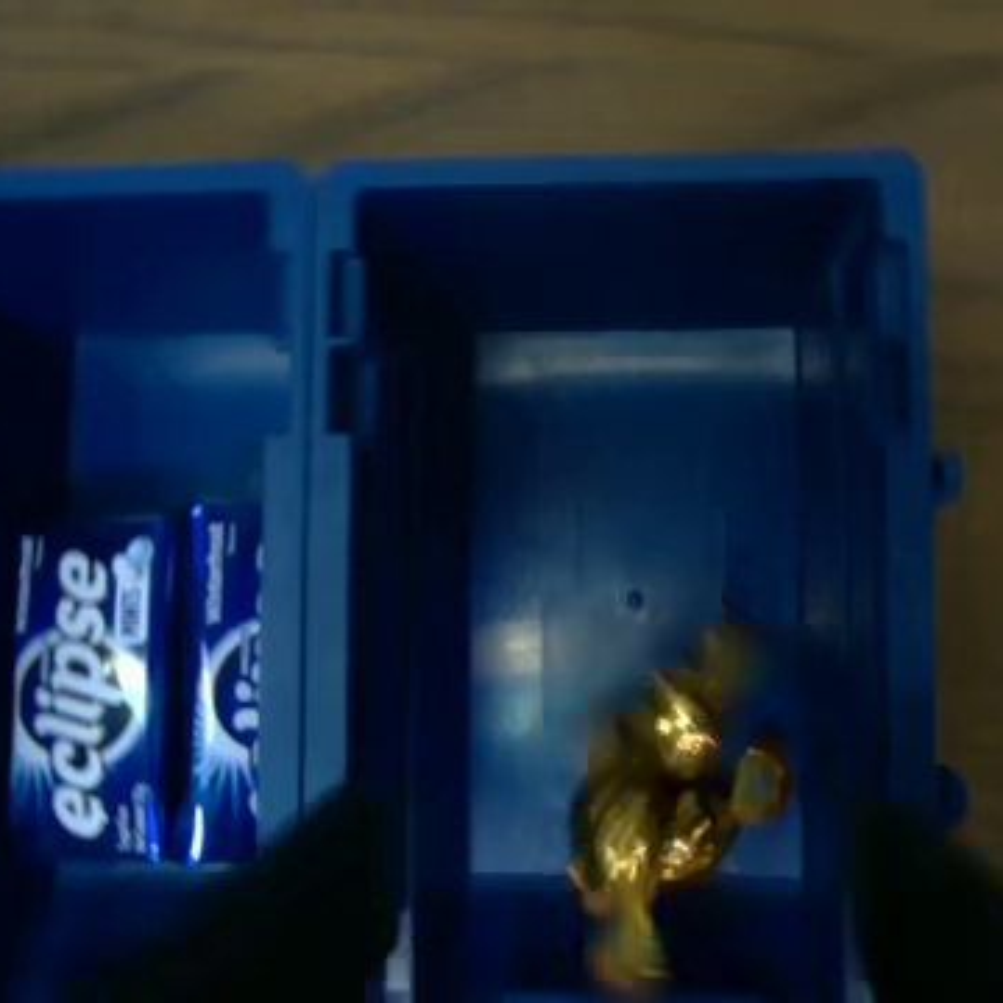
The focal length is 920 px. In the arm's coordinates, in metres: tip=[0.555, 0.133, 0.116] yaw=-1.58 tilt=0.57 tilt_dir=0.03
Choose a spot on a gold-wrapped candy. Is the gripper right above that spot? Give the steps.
Gold-wrapped candy: pixel (667, 806)
Spot straight below the gripper: (643, 677)
Offset right in the picture ≈ 0.005 m
Offset up in the picture ≈ -0.025 m
Picture right, in the arm's axes = (cos(yaw), sin(yaw)) = (cos(-1.58), sin(-1.58)) = (-0.009, -1.000)
Picture up, in the arm's axes = (-sin(yaw), cos(yaw)) = (1.000, -0.009)
Move = offset right × picture right + offset up × picture up = 0.005 × (-0.009, -1.000) + (-0.025) × (1.000, -0.009) = (-0.025, -0.005) m
Target = tip + move = (0.555, 0.133) + (-0.025, -0.005) = (0.530, 0.128) m
Distance to move = √((-0.025)² + (-0.005)²) = 0.025 m
Lined up (within 0.02 m)? 0.025 ≥ 0.02, so no
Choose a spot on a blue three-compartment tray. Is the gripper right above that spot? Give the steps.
Blue three-compartment tray: pixel (550, 371)
Spot straight below the gripper: (643, 677)
Offset right in the picture ≈ -0.026 m
Offset up in the picture ≈ 0.073 m
Picture right, in the arm's axes = (cos(yaw), sin(yaw)) = (cos(-1.58), sin(-1.58)) = (-0.009, -1.000)
Picture up, in the arm's axes = (-sin(yaw), cos(yaw)) = (1.000, -0.009)
Move = offset right × picture right + offset up × picture up = -0.026 × (-0.009, -1.000) + 0.073 × (1.000, -0.009) = (0.073, 0.025) m
Target = tip + move = (0.555, 0.133) + (0.073, 0.025) = (0.628, 0.158) m
Distance to move = √(0.073² + 0.025²) = 0.077 m
Lined up (within 0.02 m)? 0.077 ≥ 0.02, so no
